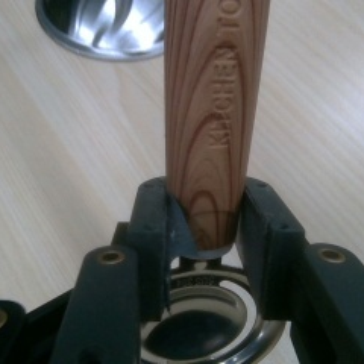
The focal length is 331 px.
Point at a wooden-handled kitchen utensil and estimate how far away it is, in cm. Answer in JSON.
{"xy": [214, 98], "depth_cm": 8.0}
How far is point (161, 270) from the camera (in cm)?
7.6
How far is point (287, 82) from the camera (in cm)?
27.2
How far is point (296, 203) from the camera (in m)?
0.224
